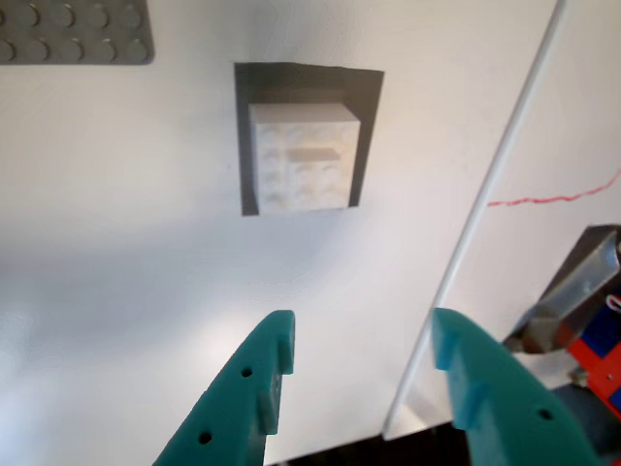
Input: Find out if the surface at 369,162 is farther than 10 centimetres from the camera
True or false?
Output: True
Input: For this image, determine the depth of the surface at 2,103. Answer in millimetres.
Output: 89 millimetres
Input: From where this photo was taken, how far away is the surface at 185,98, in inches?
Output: 4.0 inches
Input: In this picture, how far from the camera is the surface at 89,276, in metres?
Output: 0.129 metres
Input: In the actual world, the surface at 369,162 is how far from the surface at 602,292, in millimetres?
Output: 208 millimetres
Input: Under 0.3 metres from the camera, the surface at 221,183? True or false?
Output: True
